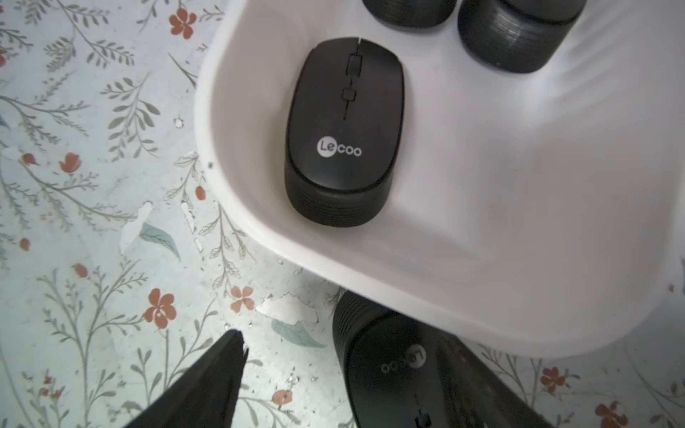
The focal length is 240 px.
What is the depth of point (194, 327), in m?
0.135
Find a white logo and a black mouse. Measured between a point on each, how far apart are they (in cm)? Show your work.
White logo: at (326, 146), depth ~ 11.2 cm
Black mouse: at (343, 132), depth ~ 11.3 cm
Difference in the image plane ~ 1.0 cm
Depth difference = 11.3 - 11.2 = 0.1 cm
Straight-line distance = sqrt(difference in the image plane**2 + depth difference**2) = sqrt(1.0**2 + 0.1**2) = 1.0 cm
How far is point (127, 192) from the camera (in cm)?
14.2
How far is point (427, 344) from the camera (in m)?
0.103
